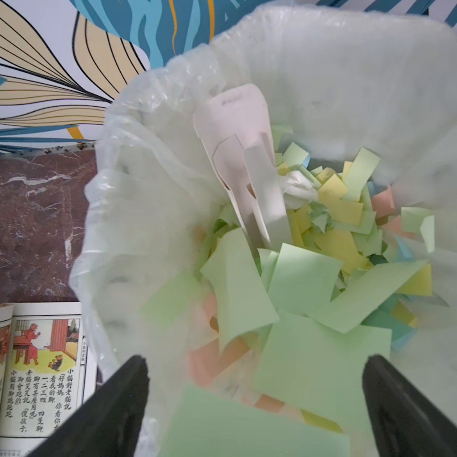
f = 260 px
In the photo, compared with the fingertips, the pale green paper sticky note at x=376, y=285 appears higher.
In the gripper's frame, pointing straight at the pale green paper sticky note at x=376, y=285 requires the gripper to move down.
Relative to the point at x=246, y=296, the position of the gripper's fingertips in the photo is lower.
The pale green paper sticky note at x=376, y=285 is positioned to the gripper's right.
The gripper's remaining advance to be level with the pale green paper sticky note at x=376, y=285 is 81 mm.
